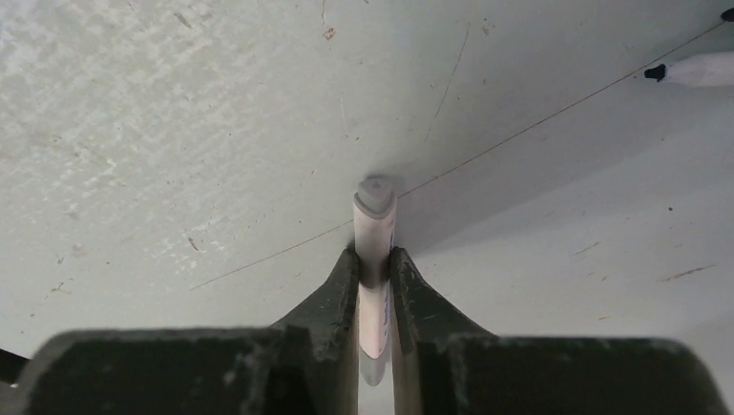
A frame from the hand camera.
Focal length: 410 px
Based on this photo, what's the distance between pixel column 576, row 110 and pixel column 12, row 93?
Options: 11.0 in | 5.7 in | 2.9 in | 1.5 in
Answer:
5.7 in
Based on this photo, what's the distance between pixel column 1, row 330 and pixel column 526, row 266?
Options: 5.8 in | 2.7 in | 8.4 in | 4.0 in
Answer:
8.4 in
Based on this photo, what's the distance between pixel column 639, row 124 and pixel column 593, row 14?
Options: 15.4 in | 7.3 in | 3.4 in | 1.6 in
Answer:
1.6 in
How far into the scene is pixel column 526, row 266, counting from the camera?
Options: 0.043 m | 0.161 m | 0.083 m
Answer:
0.161 m
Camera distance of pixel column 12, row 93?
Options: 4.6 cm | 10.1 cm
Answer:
10.1 cm
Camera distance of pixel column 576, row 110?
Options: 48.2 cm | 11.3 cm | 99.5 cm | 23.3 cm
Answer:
11.3 cm
